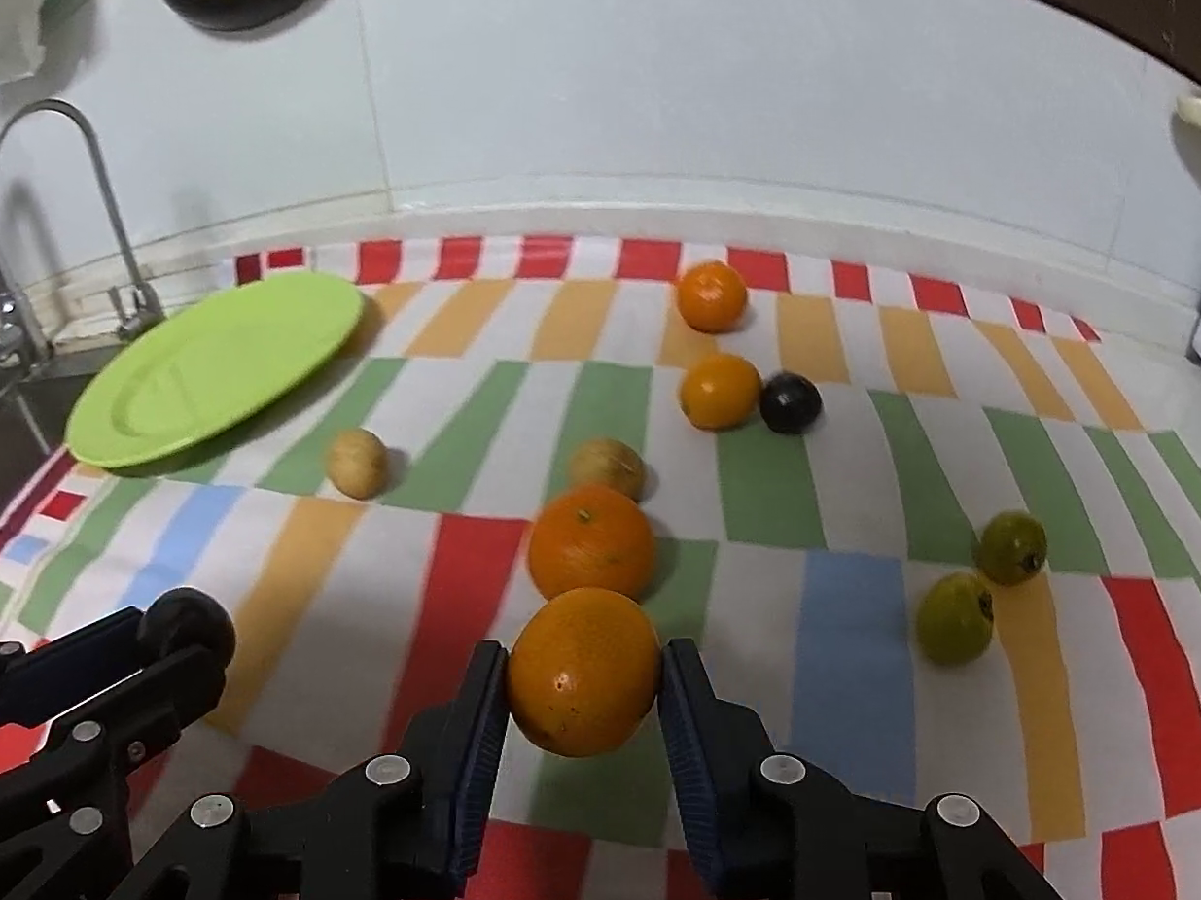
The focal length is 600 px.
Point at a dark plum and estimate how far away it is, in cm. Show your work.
Location: (790, 402)
Edge pixels: (783, 435), (798, 374)
Size in pixels = √((798 − 783)² + (435 − 374)²) = 63 px
Real size ≈ 2.7 cm
Distance from the camera = focal length × real size ÷ size in pixels = 600 × 2.7 ÷ 63 = 25.7 cm
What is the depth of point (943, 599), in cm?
16.1
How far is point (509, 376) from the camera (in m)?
0.301
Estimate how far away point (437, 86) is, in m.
0.346
